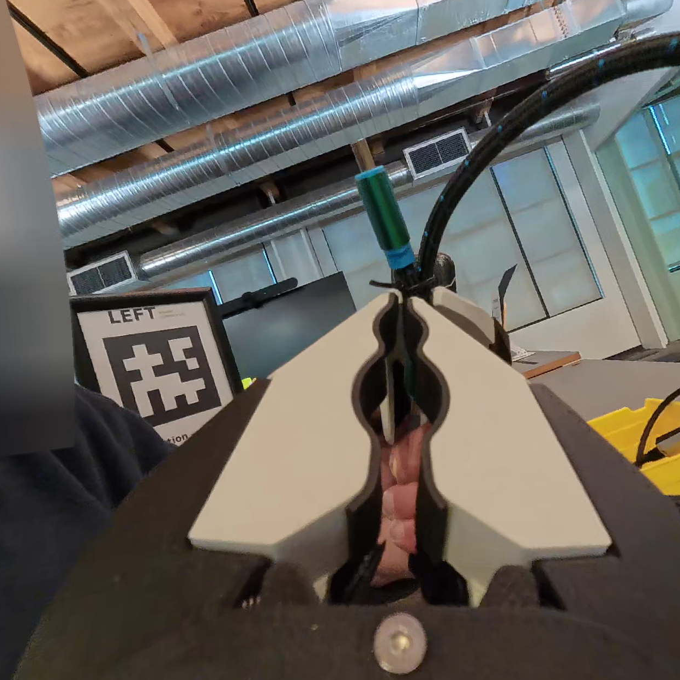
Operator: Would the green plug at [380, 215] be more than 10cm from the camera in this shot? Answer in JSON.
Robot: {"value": true}
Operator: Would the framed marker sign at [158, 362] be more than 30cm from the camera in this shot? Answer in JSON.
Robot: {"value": true}
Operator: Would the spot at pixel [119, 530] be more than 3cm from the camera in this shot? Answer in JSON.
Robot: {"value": true}
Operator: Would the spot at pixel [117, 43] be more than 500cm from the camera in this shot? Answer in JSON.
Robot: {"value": false}
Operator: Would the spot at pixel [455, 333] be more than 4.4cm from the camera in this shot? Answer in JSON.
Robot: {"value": true}
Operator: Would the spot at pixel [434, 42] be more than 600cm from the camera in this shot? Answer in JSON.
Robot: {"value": false}
